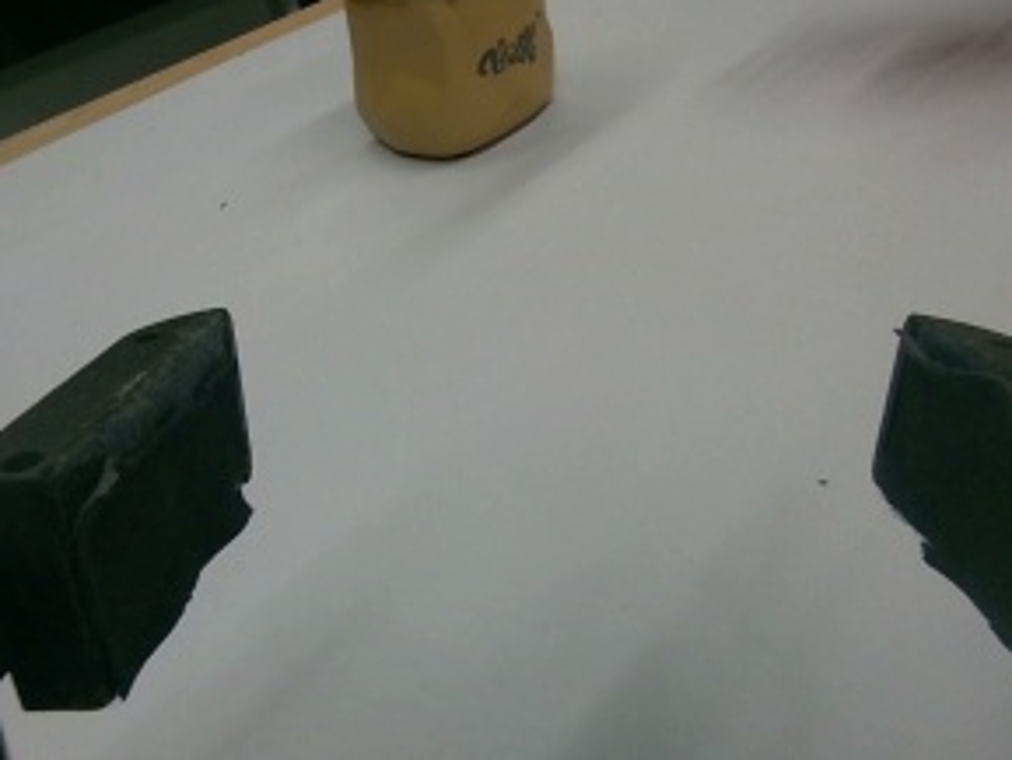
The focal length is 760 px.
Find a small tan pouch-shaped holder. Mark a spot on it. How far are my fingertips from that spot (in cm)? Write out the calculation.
Where the fingertips would meet: pixel (579, 395), depth: about 11.2 cm
Small tan pouch-shaped holder: pixel (446, 19), depth: about 26.7 cm
Forward = object depth - fingertip depth = 26.7 - 11.2 = 15.5 cm
Right of the fingertips: about -3.3 cm
Down from the fingertips: about -13.0 cm
Straight-line distance = sqrt(forward^2 + right^2 + down^2) = sqrt(15.5^2 + (-3.3)^2 + (-13.0)^2) = 20.5 cm
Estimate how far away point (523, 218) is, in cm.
26.4
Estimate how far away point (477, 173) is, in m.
0.29
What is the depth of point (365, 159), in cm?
31.4
